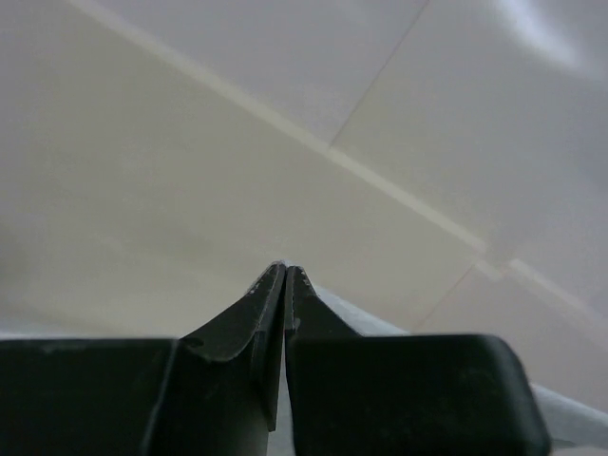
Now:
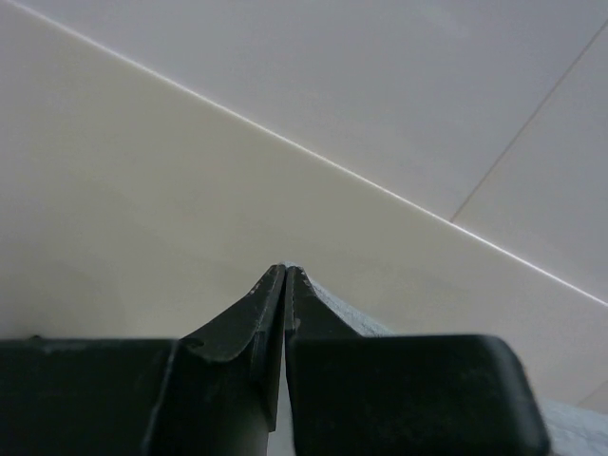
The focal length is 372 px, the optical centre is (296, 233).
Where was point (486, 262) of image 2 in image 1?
[353, 190]
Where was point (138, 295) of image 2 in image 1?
[37, 218]
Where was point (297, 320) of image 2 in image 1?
on the gripper
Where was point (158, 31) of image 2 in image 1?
out of view
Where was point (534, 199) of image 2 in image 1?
[387, 138]
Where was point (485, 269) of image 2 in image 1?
[353, 196]
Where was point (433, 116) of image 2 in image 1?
[306, 60]
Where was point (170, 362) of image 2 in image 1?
on the gripper
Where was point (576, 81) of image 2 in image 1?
[411, 42]
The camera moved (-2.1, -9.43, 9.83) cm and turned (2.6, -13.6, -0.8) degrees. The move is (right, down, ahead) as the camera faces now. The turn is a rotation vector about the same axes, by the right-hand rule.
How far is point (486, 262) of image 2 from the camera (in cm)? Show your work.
In image 1: (353, 190)
Lens distortion: small
Without the rotation = (353, 190) rotated by (-2.6, 13.6, 0.8) degrees = (449, 206)
Shift in y = 206 - 262 = -56 px
Pixels from centre = 206 - 233 = -27 px
Depth = (focal length * move down - pixels from centre * move ahead) / shift = (372 * (-9.43) - (-27) * 9.83) / (-56) = (-3507.96 - (-265.41)) / (-56) = -3242.55 / (-56) = 57.9 cm
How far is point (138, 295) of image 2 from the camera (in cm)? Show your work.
In image 1: (37, 218)
Lens distortion: small
Without the rotation = (37, 218) rotated by (-2.6, 13.6, 0.8) degrees = (152, 233)
Shift in y = 233 - 295 = -62 px
Pixels from centre = 233 - 233 = 0 px
Depth = (focal length * move down - pixels from centre * move ahead) / shift = (372 * (-9.43) - 0 * 9.83) / (-62) = (-3507.96 - 0) / (-62) = -3507.96 / (-62) = 56.6 cm
